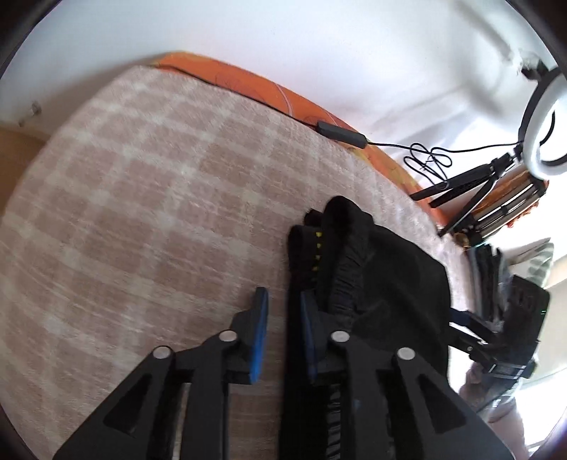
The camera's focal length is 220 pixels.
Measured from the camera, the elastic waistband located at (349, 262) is 121 mm away.
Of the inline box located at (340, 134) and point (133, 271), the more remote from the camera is the inline box located at (340, 134).
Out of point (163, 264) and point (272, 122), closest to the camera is point (163, 264).
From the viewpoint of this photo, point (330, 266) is 119 mm away.
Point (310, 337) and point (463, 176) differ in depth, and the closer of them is point (310, 337).
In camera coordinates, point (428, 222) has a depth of 296 mm.
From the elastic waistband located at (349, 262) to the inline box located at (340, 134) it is 184 mm.
